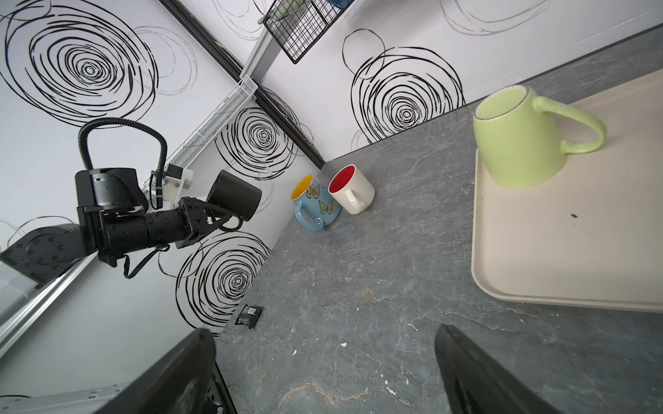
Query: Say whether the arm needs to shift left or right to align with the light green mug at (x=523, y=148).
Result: Easy: right.
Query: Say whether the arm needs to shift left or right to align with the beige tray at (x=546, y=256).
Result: Easy: right.
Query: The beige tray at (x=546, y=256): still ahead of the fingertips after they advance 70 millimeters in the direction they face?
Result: Yes
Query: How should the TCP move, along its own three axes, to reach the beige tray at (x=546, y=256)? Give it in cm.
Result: Measured from the fingertips in the tool frame, the beige tray at (x=546, y=256) lies 23.5 centimeters right, 6.7 centimeters down and 13.7 centimeters forward.
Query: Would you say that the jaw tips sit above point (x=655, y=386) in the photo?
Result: Yes.
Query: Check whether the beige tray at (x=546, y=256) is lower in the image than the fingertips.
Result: No.
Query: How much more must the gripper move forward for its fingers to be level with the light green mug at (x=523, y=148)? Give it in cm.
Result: The light green mug at (x=523, y=148) is 21.5 centimeters ahead.
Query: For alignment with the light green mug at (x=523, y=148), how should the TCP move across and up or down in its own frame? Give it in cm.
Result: The alignment correction needed for the light green mug at (x=523, y=148) in the tool frame is 23.6 centimeters right and 2.2 centimeters up.
